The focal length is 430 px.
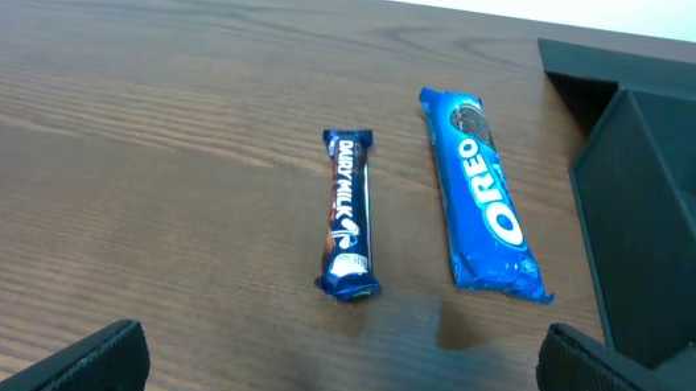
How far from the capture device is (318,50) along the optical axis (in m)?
0.46

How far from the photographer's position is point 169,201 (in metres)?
0.30

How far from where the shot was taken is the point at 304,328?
0.24 metres

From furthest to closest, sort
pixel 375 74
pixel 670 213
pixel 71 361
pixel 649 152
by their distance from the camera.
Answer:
pixel 375 74 > pixel 649 152 > pixel 670 213 > pixel 71 361

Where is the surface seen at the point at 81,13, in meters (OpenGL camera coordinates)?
(-0.305, 0.208, -0.479)

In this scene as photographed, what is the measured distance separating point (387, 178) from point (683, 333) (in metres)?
0.20

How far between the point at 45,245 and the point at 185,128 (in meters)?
0.14

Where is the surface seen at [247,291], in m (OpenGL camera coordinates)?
(-0.060, -0.057, -0.254)

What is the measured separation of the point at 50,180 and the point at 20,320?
4.43 inches

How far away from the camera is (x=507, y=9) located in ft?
1.86

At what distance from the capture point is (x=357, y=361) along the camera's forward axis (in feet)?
0.76

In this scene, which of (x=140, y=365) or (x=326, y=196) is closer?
(x=140, y=365)

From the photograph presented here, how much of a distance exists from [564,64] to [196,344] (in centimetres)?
46.5

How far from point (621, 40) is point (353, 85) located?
14.43 inches

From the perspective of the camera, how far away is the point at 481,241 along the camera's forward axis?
25.0 centimetres

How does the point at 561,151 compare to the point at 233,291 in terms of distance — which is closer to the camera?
the point at 233,291

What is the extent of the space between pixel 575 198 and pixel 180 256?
288 millimetres

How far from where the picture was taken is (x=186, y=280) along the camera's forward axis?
0.26 metres

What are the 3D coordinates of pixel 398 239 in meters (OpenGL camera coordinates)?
(0.034, -0.030, -0.290)

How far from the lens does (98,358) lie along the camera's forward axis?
0.253 feet

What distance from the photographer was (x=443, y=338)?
243 mm

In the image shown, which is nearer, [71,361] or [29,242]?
[71,361]

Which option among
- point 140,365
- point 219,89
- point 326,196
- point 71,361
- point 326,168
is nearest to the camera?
point 71,361
